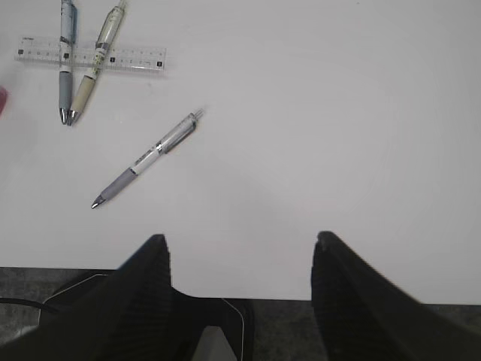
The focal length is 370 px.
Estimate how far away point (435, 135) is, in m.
0.376
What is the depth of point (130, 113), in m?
0.392
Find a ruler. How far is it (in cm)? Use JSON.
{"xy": [136, 56], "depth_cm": 39.1}
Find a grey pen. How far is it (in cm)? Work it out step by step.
Pixel: (147, 159)
Opposite edges: (95, 207), (203, 111)
Size in pixels = √((203 − 95)² + (207 − 111)²) = 144 px
Actual size ≈ 14.9 cm
Distance = focal length × actual size / size in pixels = 370 × 14.9 / 144 = 38.3 cm
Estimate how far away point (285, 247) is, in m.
0.368
